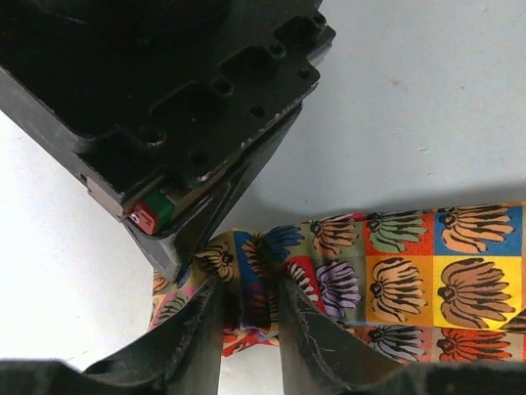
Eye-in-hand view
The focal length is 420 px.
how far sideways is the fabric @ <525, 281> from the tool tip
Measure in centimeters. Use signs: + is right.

7.2

